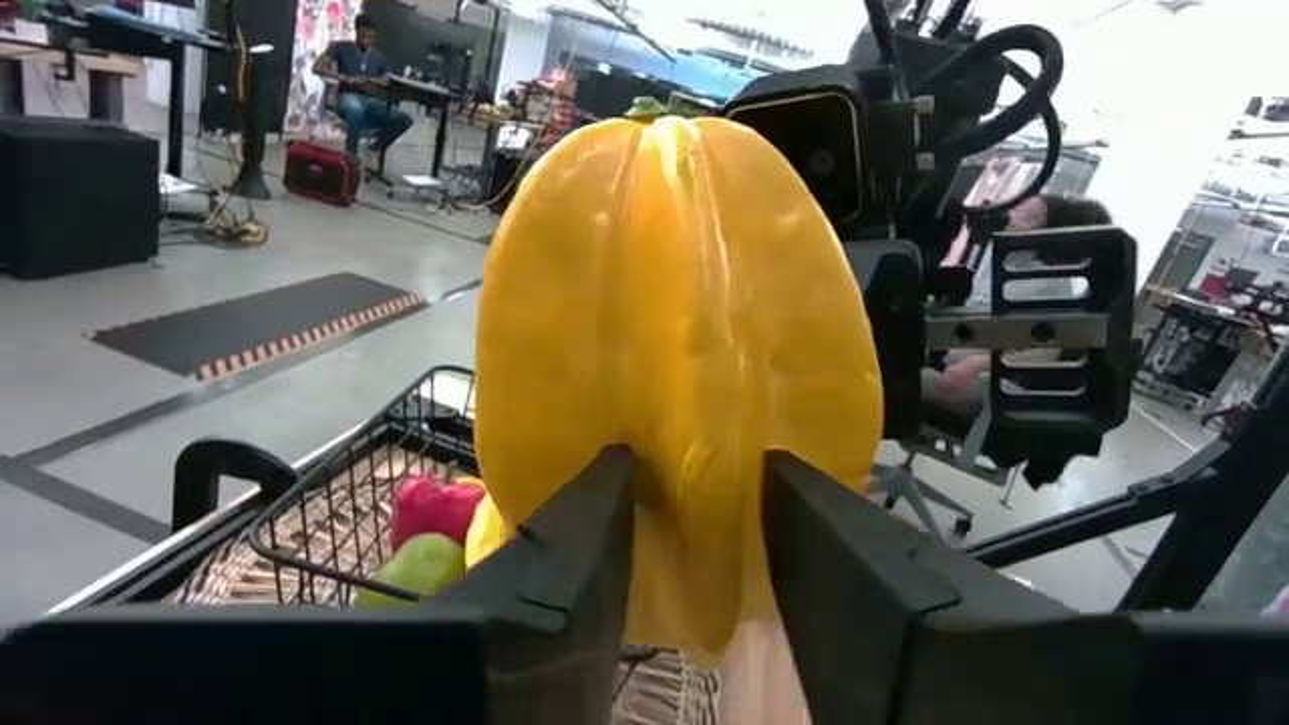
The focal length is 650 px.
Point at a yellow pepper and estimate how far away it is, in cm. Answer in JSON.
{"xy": [673, 341], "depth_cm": 9.8}
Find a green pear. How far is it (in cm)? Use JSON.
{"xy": [423, 566], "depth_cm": 41.1}
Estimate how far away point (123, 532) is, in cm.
150.3
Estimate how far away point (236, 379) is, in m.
2.22
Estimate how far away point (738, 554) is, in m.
0.10
